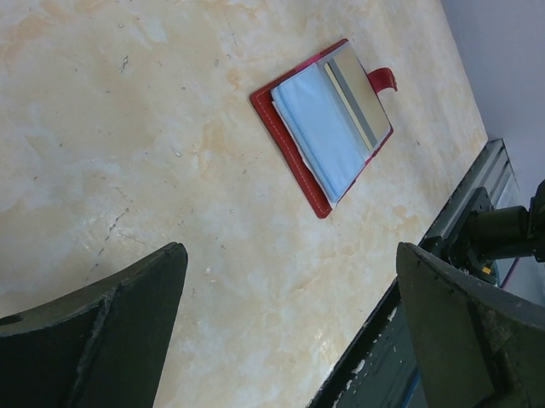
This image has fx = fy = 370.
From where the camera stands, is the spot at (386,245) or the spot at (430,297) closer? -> the spot at (430,297)
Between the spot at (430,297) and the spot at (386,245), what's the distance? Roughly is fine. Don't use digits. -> twenty-three centimetres
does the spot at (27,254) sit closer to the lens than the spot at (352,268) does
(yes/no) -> yes
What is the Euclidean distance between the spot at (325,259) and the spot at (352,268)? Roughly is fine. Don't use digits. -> three centimetres
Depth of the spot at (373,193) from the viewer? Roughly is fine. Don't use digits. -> thirty-three centimetres
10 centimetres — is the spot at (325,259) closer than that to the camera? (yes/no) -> no
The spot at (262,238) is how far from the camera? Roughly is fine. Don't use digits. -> twenty-three centimetres
